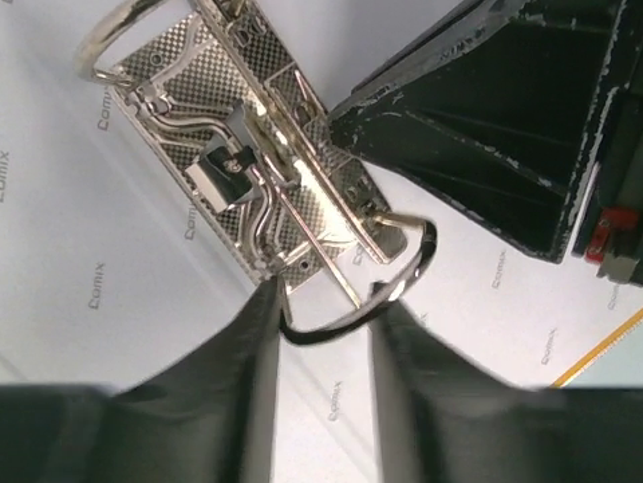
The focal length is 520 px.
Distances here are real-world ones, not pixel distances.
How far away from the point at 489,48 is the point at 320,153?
72mm

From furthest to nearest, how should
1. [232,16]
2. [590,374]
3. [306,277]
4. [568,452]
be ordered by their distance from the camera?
[590,374] > [306,277] > [232,16] > [568,452]

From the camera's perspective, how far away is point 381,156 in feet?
0.512

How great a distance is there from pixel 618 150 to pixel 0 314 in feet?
0.579

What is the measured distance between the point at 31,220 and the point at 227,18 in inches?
3.38

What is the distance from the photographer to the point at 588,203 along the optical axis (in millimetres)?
126

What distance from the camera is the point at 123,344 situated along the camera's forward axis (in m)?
0.169

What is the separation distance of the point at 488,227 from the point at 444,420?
99 mm

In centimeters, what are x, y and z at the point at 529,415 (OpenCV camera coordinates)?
(1.5, 1.3, 3.7)

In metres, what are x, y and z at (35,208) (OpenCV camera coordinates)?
(-0.087, -0.010, 0.155)

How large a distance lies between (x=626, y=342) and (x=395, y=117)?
0.162m

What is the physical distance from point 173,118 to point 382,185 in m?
0.074

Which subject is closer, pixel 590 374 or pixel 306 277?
pixel 306 277

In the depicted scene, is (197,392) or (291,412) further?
(291,412)

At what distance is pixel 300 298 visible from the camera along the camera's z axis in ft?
0.618

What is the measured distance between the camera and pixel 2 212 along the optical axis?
154mm

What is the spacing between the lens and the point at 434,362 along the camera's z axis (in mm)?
87

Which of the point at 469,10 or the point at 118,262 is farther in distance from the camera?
the point at 118,262

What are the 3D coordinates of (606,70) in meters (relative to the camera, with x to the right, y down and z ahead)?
(0.058, -0.035, 0.101)

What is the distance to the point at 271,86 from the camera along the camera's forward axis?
0.164 metres

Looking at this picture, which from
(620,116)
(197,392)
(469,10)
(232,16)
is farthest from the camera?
(232,16)

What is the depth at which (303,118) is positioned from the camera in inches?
6.71

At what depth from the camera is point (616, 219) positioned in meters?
0.120
